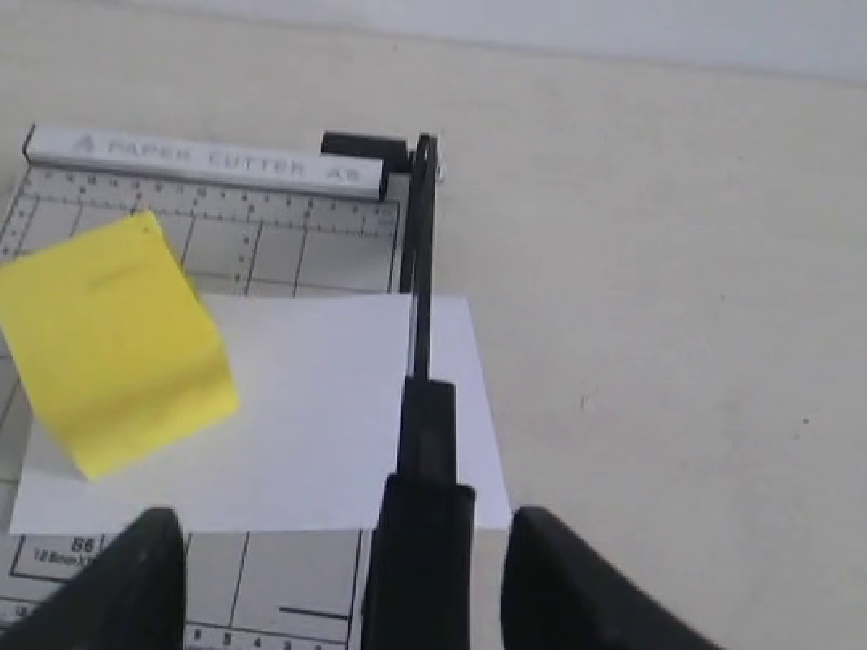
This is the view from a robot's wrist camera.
In this image, is the paper at (116, 345) less than 0.09 m from the tips of the fingers?
no

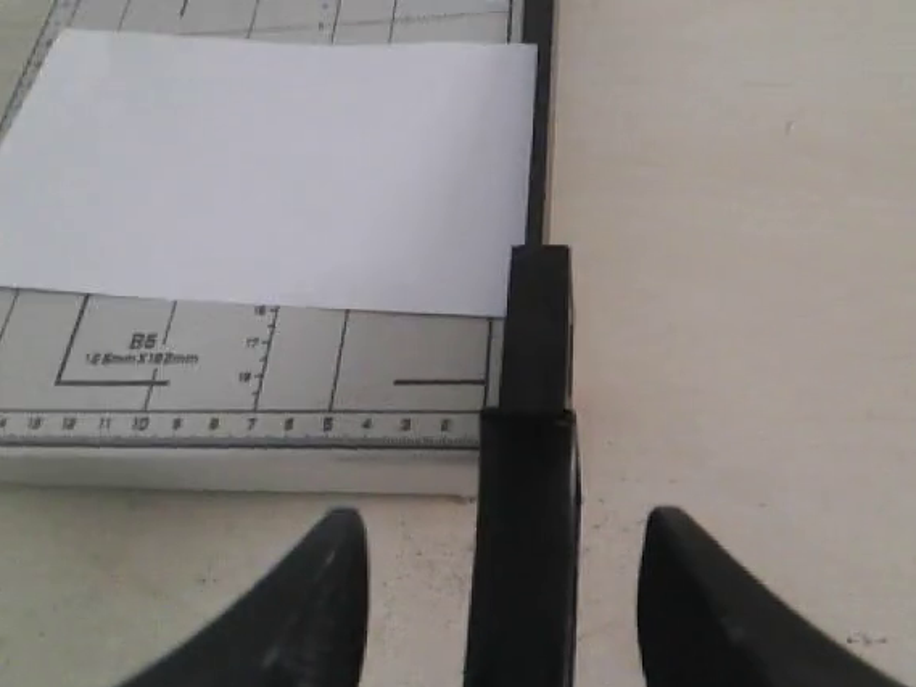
In this image, is the paper at (174, 168) less than 0.09 m from the tips of the fingers?
no

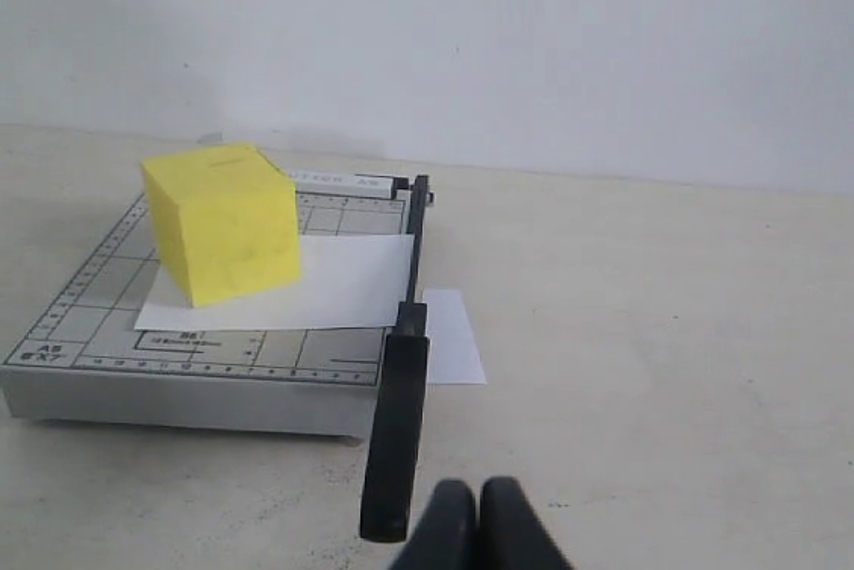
In this image, is the yellow cube at (220, 200) less than 0.4 m from the tips of the fingers?
yes

